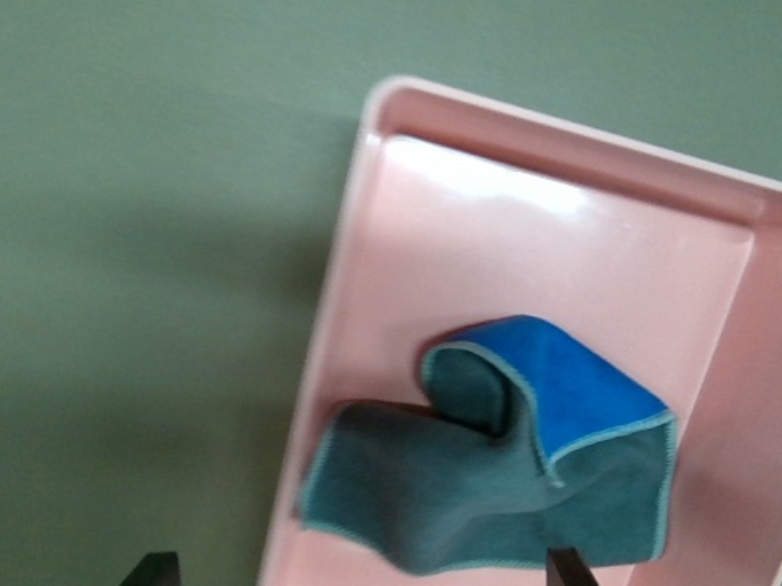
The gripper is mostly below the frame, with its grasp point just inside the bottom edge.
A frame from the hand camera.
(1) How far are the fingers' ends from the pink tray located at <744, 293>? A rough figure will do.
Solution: My estimate: 29 cm.
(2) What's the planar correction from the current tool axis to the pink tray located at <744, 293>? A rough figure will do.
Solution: You'd move 21 cm right and 6 cm up.
